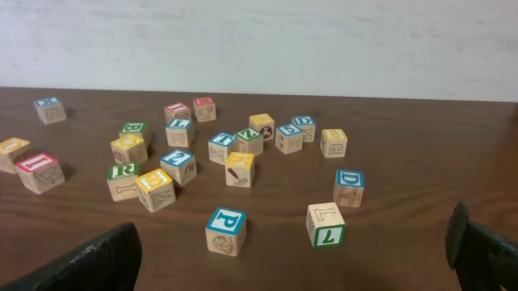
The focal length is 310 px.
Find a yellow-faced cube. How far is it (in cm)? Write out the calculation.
Location: (241, 160)
Edges: (239, 153), (239, 186)
Apparent span = 186 - 153 = 33 px
Actual span ≈ 4.1 cm
Distance from the camera = focal length · actual span / apparent span = 310 · 4.1 / 33 = 38.5 cm
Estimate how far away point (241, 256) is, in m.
0.286
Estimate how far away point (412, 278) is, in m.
0.275
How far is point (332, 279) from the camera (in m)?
0.271
